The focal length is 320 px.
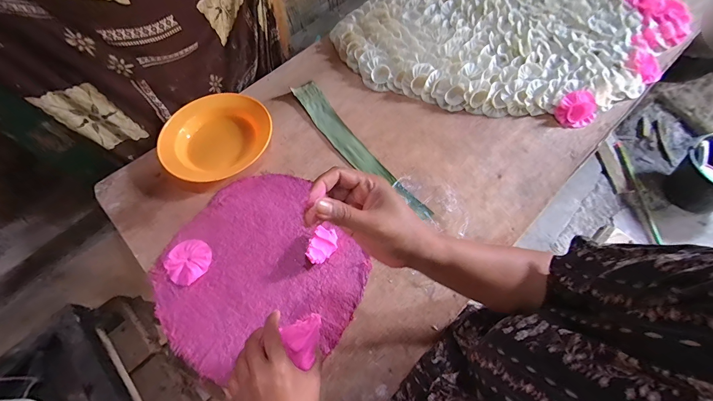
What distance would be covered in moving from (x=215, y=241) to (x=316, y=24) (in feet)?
2.436

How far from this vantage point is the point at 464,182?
618 mm

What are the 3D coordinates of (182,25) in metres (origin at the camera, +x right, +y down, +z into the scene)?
(-0.316, -0.317, 0.589)

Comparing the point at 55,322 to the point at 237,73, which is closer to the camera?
the point at 55,322

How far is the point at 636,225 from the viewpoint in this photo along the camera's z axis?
4.926 feet

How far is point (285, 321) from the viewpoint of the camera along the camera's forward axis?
1.644ft

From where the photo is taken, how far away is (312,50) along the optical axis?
80.3 cm

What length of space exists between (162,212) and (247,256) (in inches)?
7.83

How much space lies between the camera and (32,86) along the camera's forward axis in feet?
1.580

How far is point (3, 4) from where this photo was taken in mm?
414

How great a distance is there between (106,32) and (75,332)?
0.513 m

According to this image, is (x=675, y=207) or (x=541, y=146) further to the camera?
(x=675, y=207)

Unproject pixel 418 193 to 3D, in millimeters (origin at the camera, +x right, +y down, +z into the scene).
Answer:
(115, -13, 601)

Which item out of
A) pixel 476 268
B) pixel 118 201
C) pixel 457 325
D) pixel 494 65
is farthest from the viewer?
pixel 494 65

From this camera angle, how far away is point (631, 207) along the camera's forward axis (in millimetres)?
1563

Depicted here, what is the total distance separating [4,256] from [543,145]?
3.737 feet

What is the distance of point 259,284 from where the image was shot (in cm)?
53.5

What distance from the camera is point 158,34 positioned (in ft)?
1.866

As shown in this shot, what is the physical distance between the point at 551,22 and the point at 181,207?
904 millimetres

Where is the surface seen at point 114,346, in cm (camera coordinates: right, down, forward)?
(-51.8, 31.3, 69.5)

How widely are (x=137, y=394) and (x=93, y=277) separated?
33.6cm

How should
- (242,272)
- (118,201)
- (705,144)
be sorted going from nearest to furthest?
(242,272) → (118,201) → (705,144)

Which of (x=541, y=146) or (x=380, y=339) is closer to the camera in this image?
(x=380, y=339)
